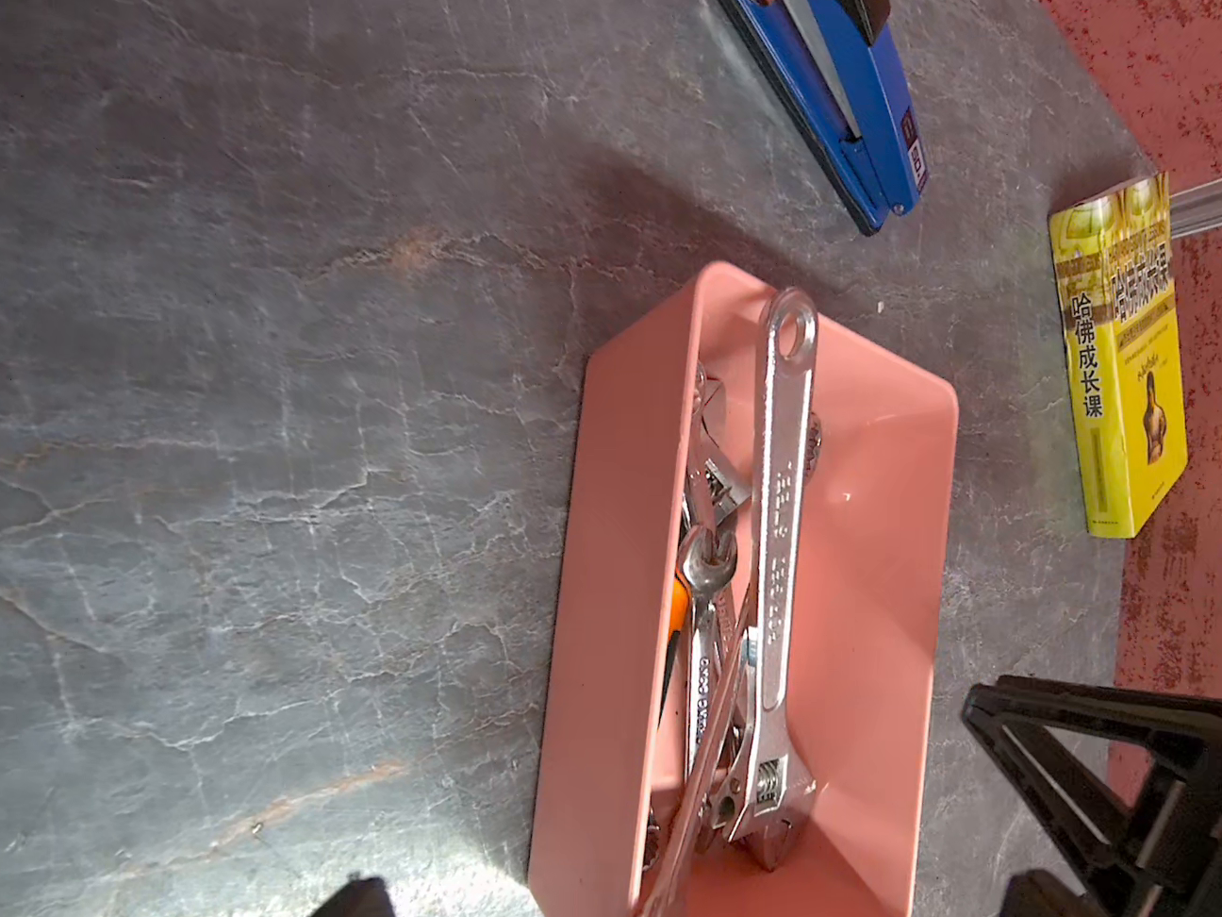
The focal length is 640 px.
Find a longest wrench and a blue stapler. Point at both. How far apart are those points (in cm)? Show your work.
Longest wrench: pixel (764, 795), depth ≈ 29.2 cm
Blue stapler: pixel (814, 28), depth ≈ 30.4 cm
Difference across the image ≈ 34.0 cm
Depth difference = 30.4 - 29.2 = 1.2 cm
Straight-line distance = sqrt(difference across the image^2 + depth difference^2) = sqrt(34.0^2 + 1.2^2) = 34.0 cm
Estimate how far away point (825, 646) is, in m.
0.327
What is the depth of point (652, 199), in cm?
28.5
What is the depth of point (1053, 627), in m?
0.575
